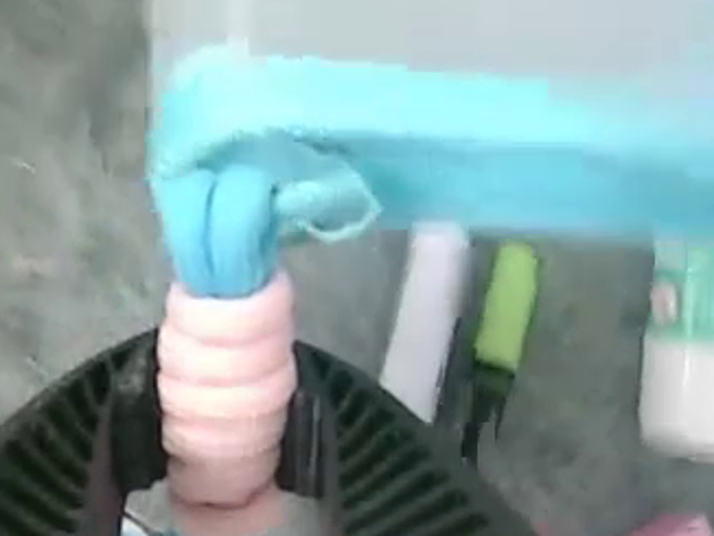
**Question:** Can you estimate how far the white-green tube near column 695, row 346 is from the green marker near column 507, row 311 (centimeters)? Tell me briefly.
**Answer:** About 4.1 cm, straight-line.

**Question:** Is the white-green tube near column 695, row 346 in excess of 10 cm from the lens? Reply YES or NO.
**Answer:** YES

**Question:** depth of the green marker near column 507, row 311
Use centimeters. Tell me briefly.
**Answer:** Its depth is about 22.4 cm.

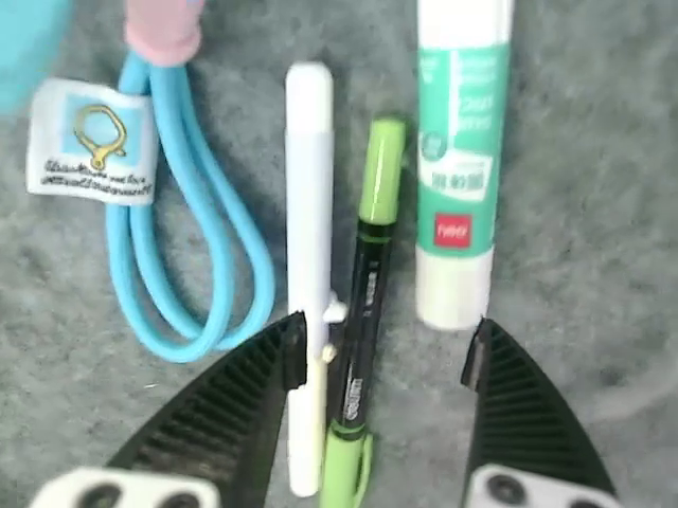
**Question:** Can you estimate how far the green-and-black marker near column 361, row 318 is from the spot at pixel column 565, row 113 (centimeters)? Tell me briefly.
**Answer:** About 7.6 cm, straight-line.

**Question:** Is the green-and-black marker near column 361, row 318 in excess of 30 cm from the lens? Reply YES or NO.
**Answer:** NO

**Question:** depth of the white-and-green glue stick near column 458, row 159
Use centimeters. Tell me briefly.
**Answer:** Its depth is about 11.0 cm.

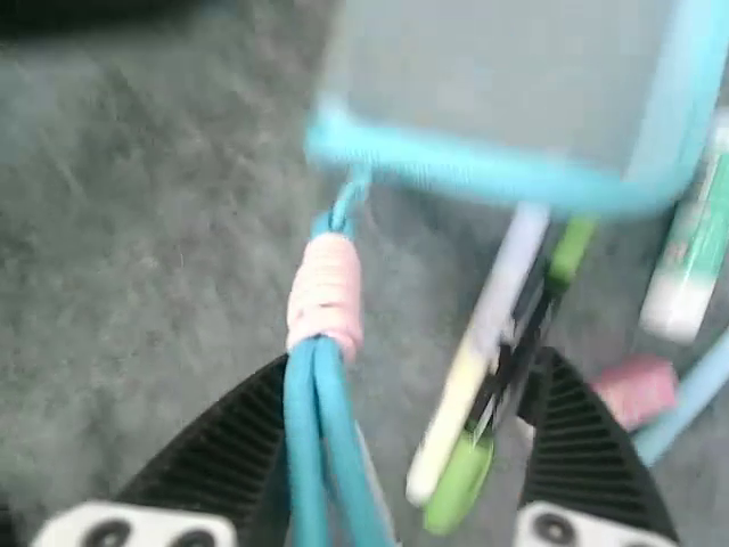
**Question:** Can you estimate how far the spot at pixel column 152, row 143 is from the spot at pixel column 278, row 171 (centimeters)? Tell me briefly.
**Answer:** About 4.4 cm, straight-line.

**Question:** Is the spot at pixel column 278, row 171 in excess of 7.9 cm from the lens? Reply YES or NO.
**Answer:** YES

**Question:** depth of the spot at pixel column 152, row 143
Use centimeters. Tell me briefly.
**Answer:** Its depth is about 17.7 cm.

